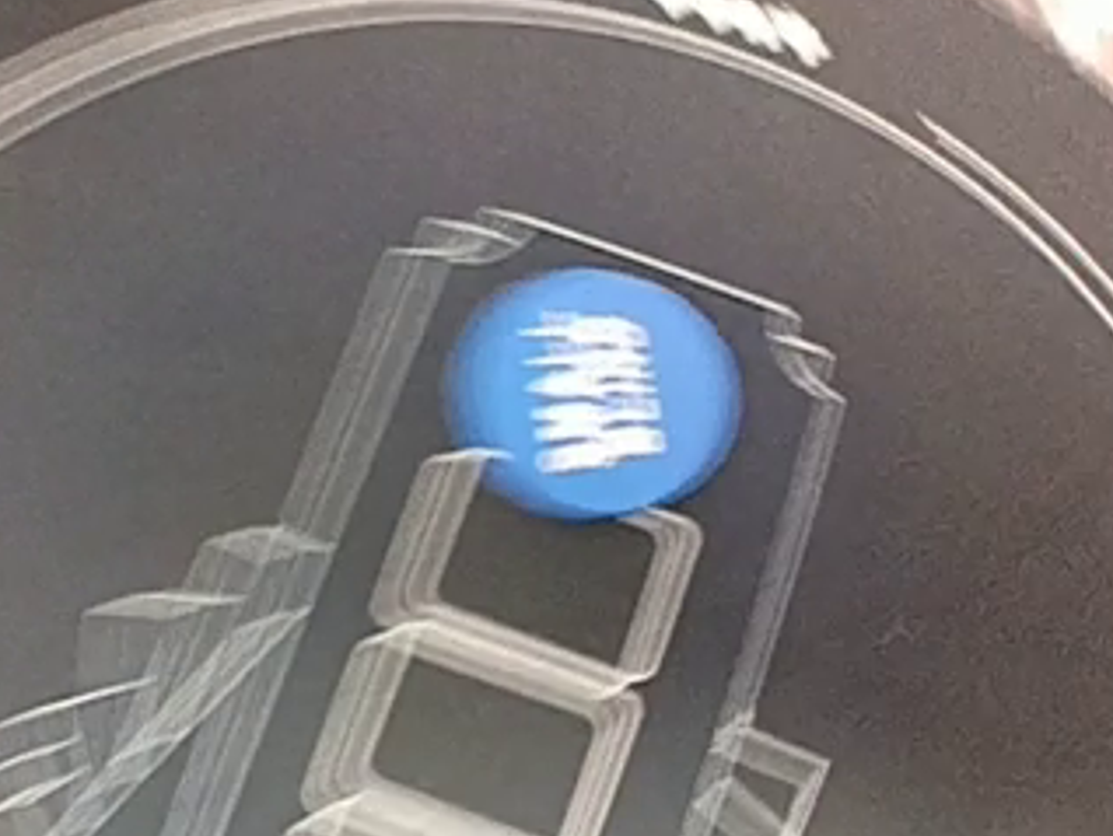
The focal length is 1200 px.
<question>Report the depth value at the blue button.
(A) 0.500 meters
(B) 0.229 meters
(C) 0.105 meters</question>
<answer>B</answer>
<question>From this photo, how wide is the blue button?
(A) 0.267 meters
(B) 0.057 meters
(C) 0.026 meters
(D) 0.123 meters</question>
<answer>B</answer>
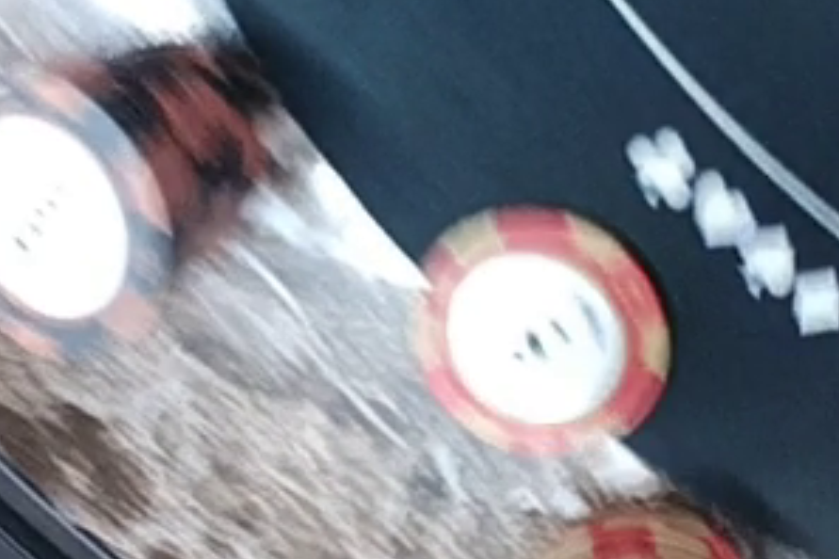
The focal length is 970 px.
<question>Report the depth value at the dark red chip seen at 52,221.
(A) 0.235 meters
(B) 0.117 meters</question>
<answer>B</answer>
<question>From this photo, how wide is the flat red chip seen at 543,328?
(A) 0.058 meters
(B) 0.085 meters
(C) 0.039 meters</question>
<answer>C</answer>
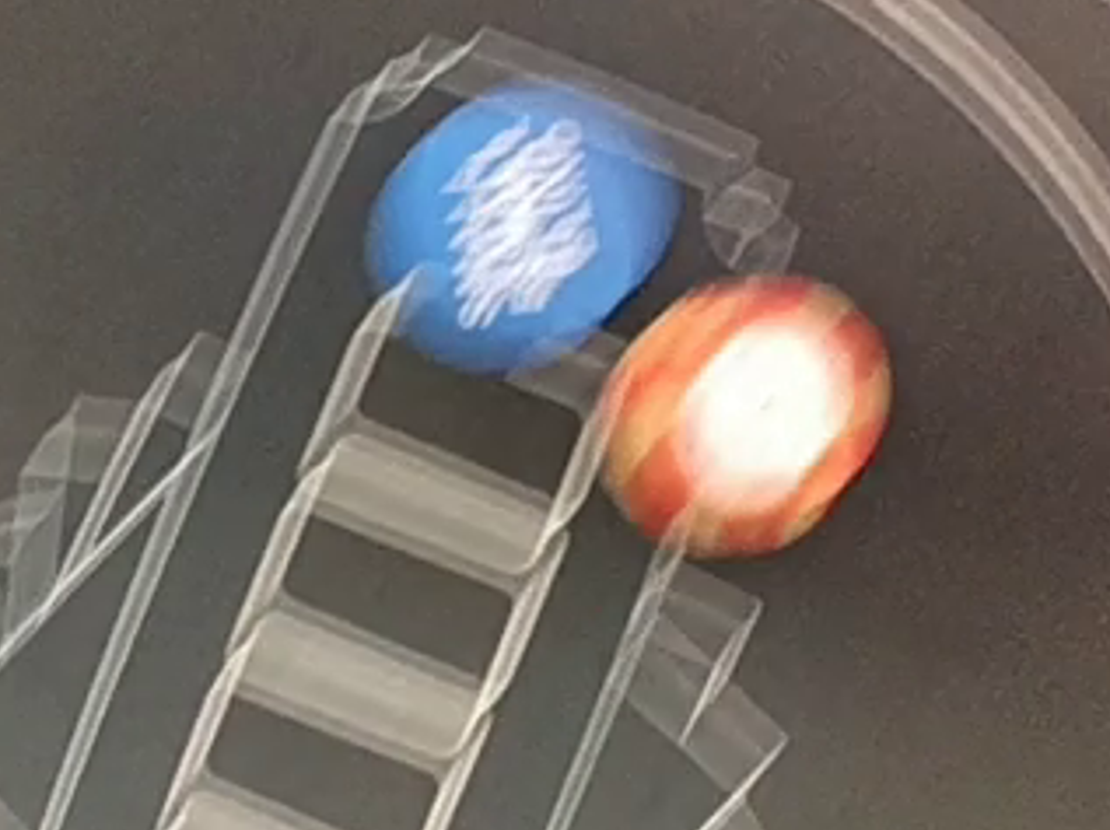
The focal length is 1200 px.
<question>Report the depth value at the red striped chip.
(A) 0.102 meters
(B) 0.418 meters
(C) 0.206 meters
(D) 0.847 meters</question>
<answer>C</answer>
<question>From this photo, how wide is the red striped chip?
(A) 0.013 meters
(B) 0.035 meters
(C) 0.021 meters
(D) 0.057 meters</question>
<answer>D</answer>
